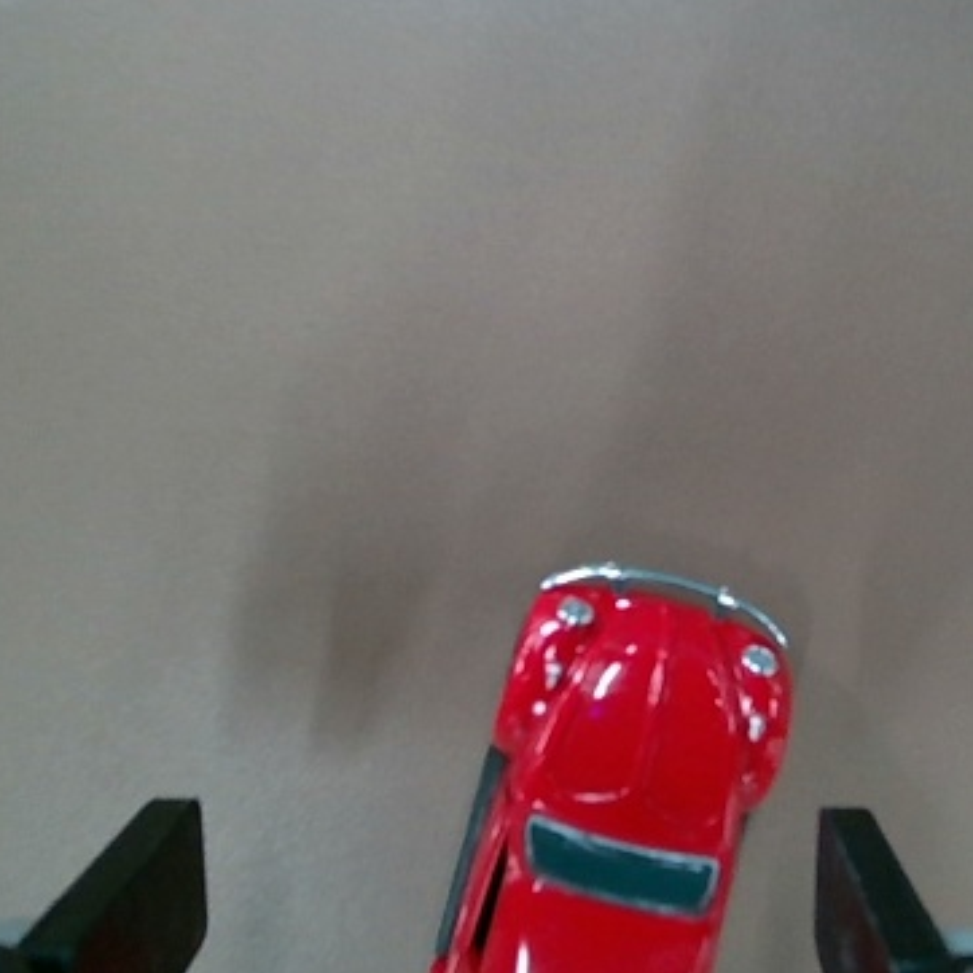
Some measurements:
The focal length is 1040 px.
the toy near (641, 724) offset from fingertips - Right: 1.9 centimetres / up: 2.0 centimetres / back: 0.7 centimetres.
